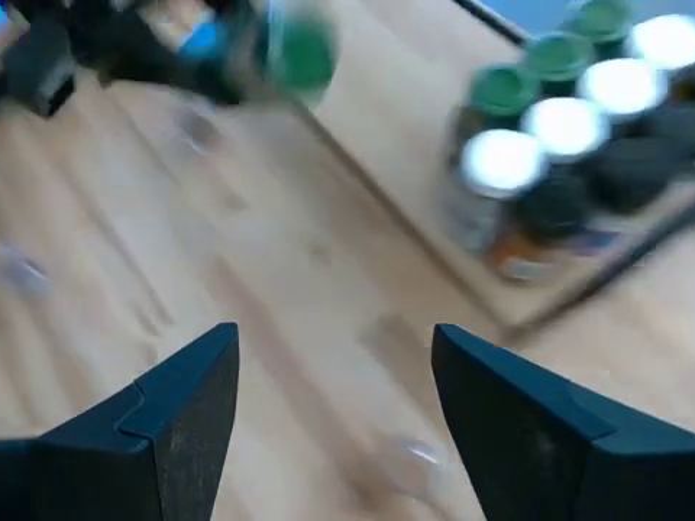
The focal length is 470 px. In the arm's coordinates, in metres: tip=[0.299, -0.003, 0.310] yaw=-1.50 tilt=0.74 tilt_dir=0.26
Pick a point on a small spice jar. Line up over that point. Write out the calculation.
Small spice jar: pixel (566, 122)
Spot straight below the gripper: (370, 416)
Error right in the image ≈ 0.141 m
Error up in the image ≈ 0.174 m
Image right, in the arm's axes = (cos(yaw), sin(yaw)) = (cos(-1.50), sin(-1.50)) = (0.071, -0.997)
Image up, in the arm's axes = (-sin(yaw), cos(yaw)) = (0.997, 0.071)
Move = error right × image right + error up × image up = 0.141 × (0.071, -0.997) + 0.174 × (0.997, 0.071) = (0.183, -0.128) m
Target = tip + move = (0.299, -0.003) + (0.183, -0.128) = (0.482, -0.131) m
Length of the move = √(0.183² + (-0.128)²) = 0.223 m
Lined up already (within 0.02 m)? 0.223 ≥ 0.02, so no
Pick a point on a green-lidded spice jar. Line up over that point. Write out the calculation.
Green-lidded spice jar: pixel (561, 51)
Spot straight below the gripper: (370, 416)
Error right in the image ≈ 0.149 m
Error up in the image ≈ 0.234 m
Image right, in the arm's axes = (cos(yaw), sin(yaw)) = (cos(-1.50), sin(-1.50)) = (0.071, -0.997)
Image up, in the arm's axes = (-sin(yaw), cos(yaw)) = (0.997, 0.071)
Move = error right × image right + error up × image up = 0.149 × (0.071, -0.997) + 0.234 × (0.997, 0.071) = (0.244, -0.132) m
Target = tip + move = (0.299, -0.003) + (0.244, -0.132) = (0.543, -0.135) m
Length of the move = √(0.244² + (-0.132)²) = 0.277 m
Lined up already (within 0.02 m)? 0.277 ≥ 0.02, so no
